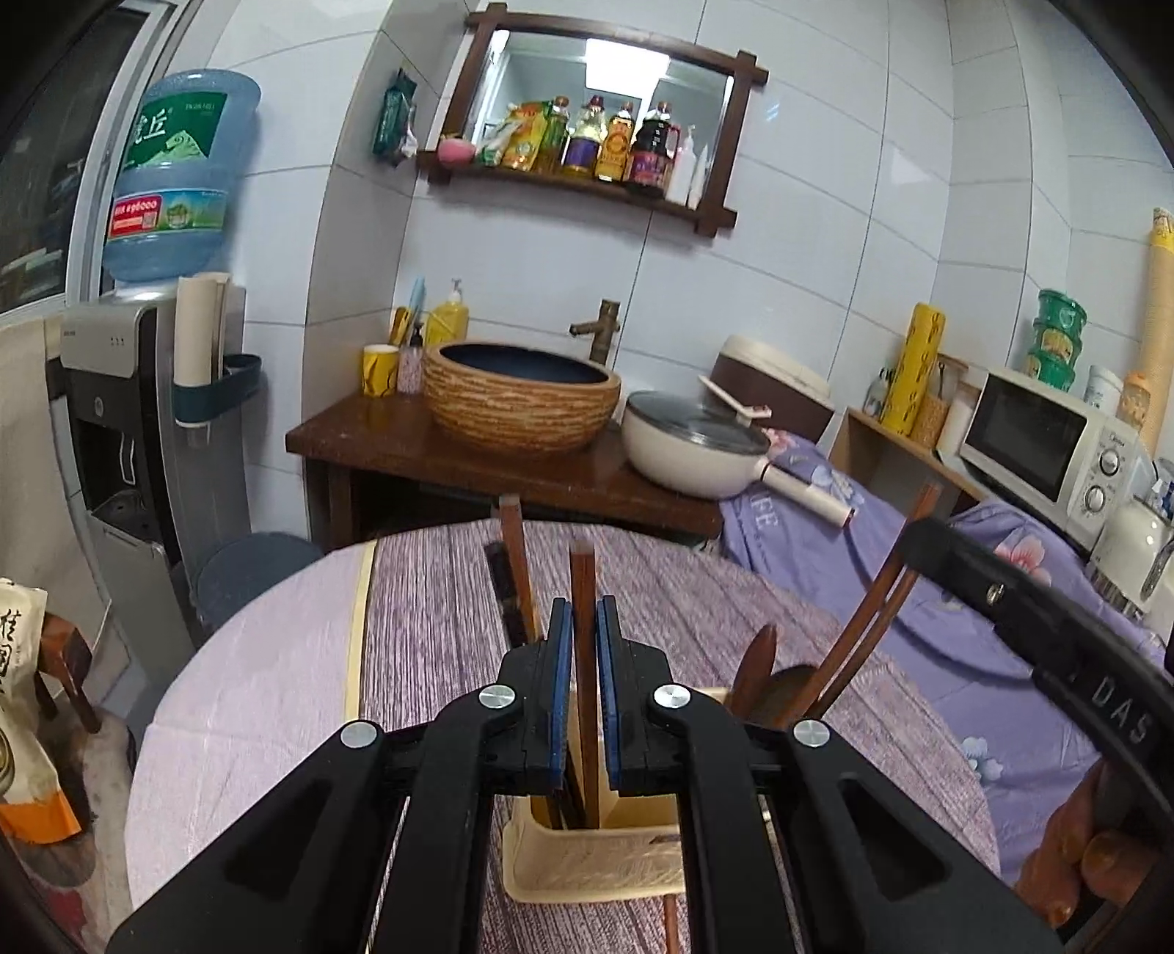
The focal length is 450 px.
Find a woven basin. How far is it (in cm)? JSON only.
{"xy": [495, 395], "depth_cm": 69.1}
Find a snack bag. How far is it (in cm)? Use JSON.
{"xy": [519, 157], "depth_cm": 78.9}
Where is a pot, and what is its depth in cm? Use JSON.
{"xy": [690, 448], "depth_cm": 71.8}
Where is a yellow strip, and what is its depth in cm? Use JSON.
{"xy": [368, 551], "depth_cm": 44.5}
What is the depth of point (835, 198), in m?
0.882
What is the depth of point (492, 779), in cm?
6.6
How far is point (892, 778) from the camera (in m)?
0.295
